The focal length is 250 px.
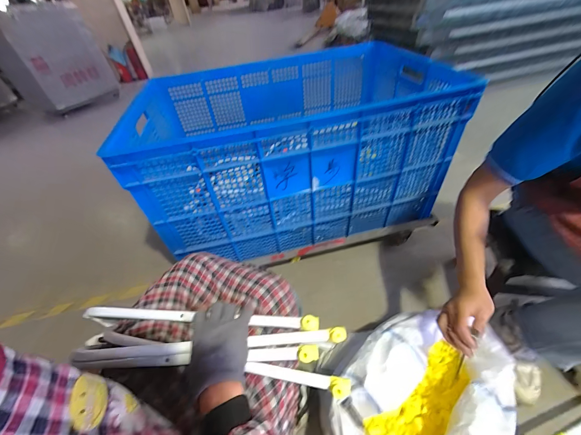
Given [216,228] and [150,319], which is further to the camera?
[216,228]

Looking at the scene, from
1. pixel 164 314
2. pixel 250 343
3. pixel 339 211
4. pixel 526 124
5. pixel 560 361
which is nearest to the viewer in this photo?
pixel 250 343

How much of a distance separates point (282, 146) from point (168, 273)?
404 millimetres

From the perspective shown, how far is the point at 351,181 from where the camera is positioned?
80.3cm

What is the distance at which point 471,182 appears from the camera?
23.80 inches

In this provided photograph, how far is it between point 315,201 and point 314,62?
744 millimetres

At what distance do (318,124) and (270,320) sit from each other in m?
0.475

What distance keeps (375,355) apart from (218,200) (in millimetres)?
560

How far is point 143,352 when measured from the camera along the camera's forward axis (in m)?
0.374

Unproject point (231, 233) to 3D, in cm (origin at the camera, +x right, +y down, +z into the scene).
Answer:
(-19.8, 5.3, 83.4)

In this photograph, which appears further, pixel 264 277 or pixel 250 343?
pixel 264 277

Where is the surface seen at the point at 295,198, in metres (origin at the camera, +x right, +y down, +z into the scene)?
(0.015, -0.062, 0.797)

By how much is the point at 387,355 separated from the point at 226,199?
56.4 cm

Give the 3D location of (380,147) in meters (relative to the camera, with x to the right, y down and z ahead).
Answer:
(0.272, -0.211, 0.741)

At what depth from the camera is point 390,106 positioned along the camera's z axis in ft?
2.134

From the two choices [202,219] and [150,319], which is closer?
[150,319]

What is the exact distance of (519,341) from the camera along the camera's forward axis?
0.640 meters

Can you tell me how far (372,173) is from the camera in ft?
2.610

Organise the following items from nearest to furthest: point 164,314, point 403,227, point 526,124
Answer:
point 164,314, point 526,124, point 403,227

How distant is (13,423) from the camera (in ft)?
0.456

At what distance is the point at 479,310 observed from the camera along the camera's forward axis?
0.477 m

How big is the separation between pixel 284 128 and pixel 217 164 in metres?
0.197

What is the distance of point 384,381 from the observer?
49.7 centimetres
